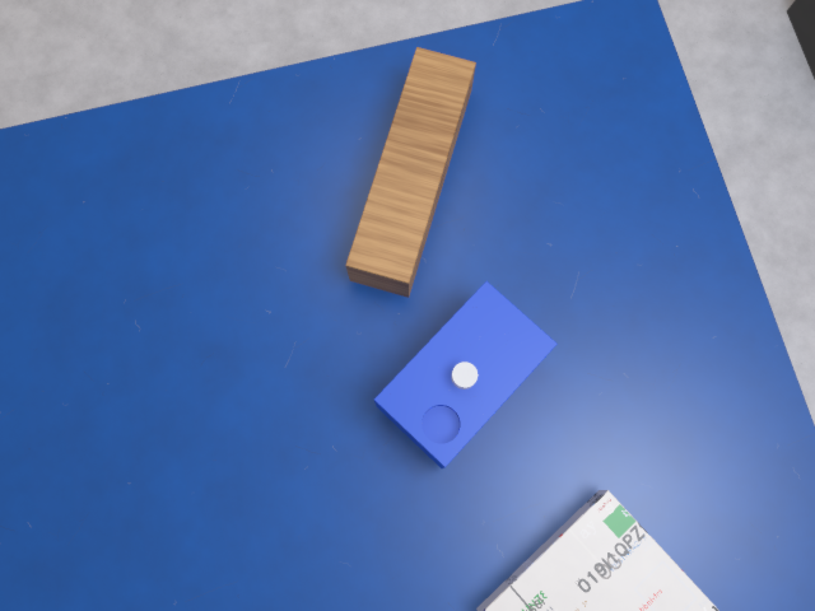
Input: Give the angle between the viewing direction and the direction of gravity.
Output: 13 degrees
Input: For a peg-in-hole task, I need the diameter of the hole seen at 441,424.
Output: 0.035 metres
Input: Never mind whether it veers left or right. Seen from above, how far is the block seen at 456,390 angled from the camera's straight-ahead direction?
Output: 43 degrees
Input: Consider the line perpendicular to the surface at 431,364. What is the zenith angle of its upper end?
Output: 0 degrees
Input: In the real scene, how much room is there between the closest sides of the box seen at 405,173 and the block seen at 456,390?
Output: 0.053 metres
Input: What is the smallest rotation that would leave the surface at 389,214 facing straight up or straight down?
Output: 0 degrees
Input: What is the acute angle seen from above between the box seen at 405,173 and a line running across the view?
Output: 74 degrees
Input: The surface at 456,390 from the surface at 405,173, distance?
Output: 0.220 metres
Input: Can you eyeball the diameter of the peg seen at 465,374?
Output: 0.023 metres
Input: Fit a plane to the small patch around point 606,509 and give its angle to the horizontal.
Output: 0 degrees
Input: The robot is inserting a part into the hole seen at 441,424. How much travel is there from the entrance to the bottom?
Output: 0.008 metres
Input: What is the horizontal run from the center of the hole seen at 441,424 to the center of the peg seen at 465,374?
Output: 0.047 metres
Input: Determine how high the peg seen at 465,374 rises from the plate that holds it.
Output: 0.014 metres
